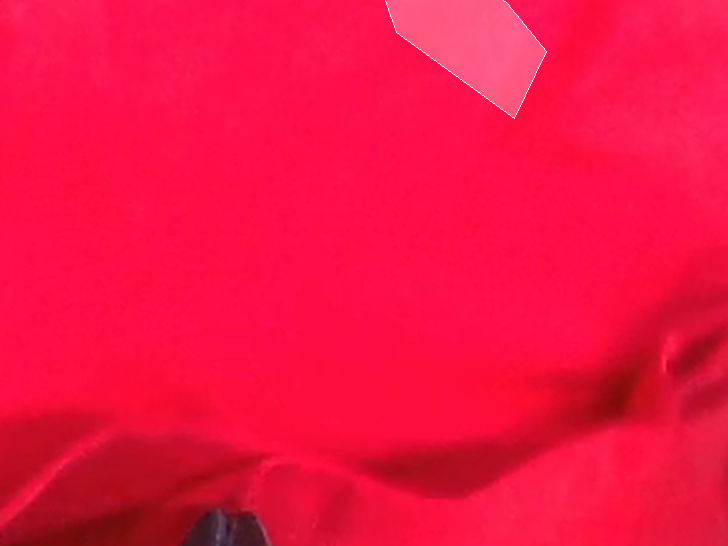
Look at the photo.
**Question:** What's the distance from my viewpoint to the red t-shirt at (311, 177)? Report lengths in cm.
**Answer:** about 18.2 cm

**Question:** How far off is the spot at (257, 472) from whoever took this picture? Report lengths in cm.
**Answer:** about 16.6 cm

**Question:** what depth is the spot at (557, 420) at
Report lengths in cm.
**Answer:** about 20.1 cm

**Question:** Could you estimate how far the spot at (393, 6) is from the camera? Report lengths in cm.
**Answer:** about 18.8 cm

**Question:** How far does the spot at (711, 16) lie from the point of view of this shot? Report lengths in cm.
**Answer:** about 22.0 cm

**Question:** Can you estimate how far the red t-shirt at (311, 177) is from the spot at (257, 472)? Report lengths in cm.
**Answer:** about 5.5 cm

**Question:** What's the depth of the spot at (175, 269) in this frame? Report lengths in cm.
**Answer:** about 16.9 cm

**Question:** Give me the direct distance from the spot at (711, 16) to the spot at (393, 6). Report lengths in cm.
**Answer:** about 7.4 cm

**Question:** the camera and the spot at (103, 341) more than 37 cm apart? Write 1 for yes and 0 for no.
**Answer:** 0

